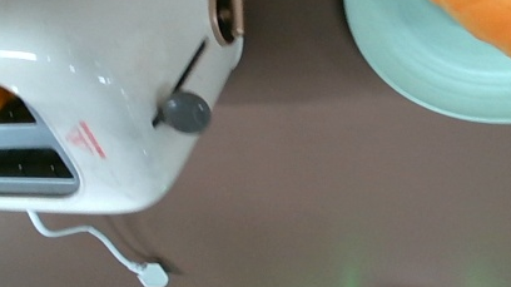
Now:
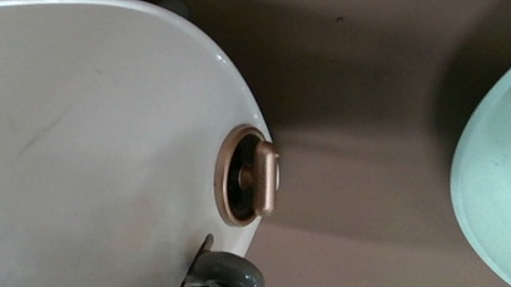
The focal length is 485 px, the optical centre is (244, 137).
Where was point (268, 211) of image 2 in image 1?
[241, 34]
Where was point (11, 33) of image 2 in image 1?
out of view
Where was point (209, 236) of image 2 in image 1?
[207, 38]
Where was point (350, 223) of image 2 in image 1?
[290, 88]
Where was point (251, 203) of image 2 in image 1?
[228, 30]
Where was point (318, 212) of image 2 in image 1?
[268, 83]
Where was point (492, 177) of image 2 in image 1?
[370, 9]
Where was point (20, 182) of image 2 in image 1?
out of view
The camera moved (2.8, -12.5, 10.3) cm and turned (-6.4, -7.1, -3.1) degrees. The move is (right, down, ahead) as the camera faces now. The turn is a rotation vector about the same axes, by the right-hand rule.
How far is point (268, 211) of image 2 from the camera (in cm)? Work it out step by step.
In image 1: (241, 34)
Lens distortion: small
Corrected for the turn = (241, 34) rotated by (6.4, 7.1, 3.1) degrees = (310, -24)
Disparity in y = -24 - 211 = -235 px
Pixels from centre = -24 - 137 = -161 px
Depth = (focal length * move down - pixels from centre * move ahead) / disparity = (485 * (-12.5) - (-161) * 10.3) / (-235) = (-6062.5 - (-1658.3)) / (-235) = -4404.2 / (-235) = 18.7 cm
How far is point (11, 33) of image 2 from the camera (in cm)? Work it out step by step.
In image 1: out of view, so can't triangulate
Depth ~ 18.3 cm
